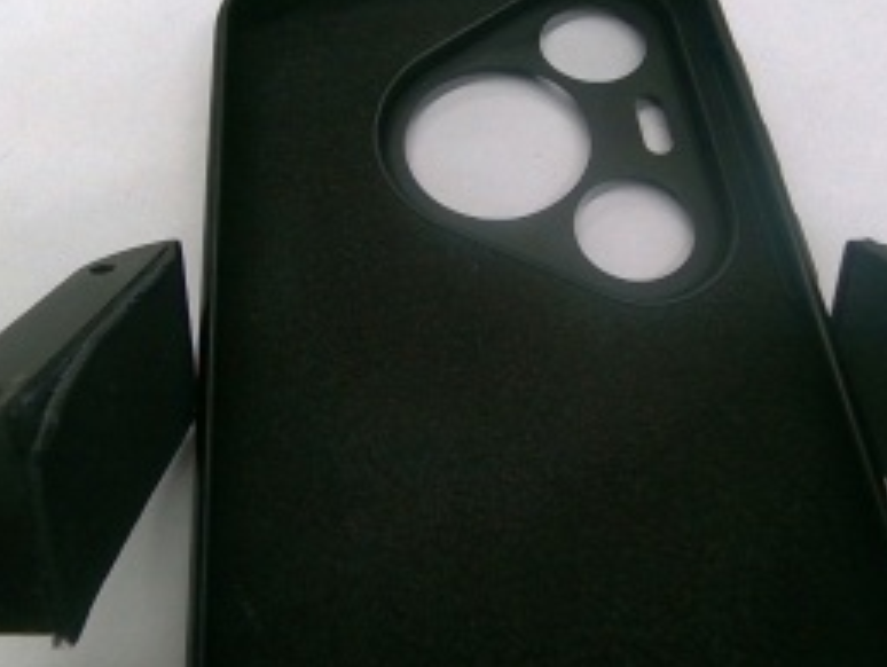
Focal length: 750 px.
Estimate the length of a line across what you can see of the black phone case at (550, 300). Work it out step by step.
Actual size ≈ 7.6 cm
Edges: (207, 300), (819, 300)
Size in pixels = 819 − 207 = 612 px
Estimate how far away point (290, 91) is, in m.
0.11
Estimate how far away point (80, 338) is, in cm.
7.0
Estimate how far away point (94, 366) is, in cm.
7.0
